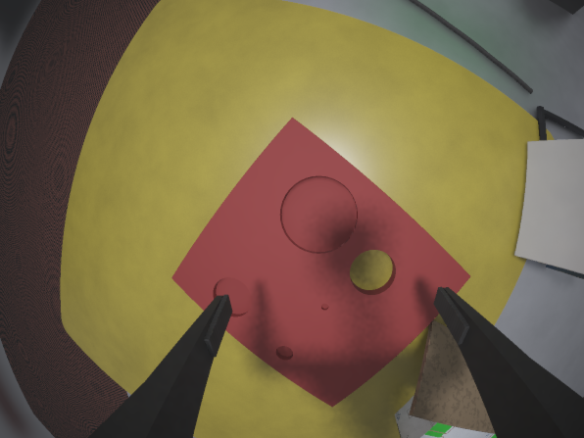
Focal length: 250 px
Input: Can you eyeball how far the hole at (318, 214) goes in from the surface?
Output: 0.2 inches.
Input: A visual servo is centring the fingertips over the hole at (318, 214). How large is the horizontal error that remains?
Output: 1.5 inches.
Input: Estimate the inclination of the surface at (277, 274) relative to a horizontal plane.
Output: 0 degrees.
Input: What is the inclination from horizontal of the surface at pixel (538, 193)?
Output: 66 degrees.
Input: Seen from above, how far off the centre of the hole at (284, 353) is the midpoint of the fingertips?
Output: 2.8 inches.
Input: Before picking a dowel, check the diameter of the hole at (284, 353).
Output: 0.5 inches.
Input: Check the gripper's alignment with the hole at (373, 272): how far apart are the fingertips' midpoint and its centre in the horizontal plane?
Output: 0.9 inches.
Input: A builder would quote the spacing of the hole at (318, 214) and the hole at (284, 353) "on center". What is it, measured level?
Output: 4.0 inches.
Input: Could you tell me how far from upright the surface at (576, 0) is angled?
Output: 0 degrees.
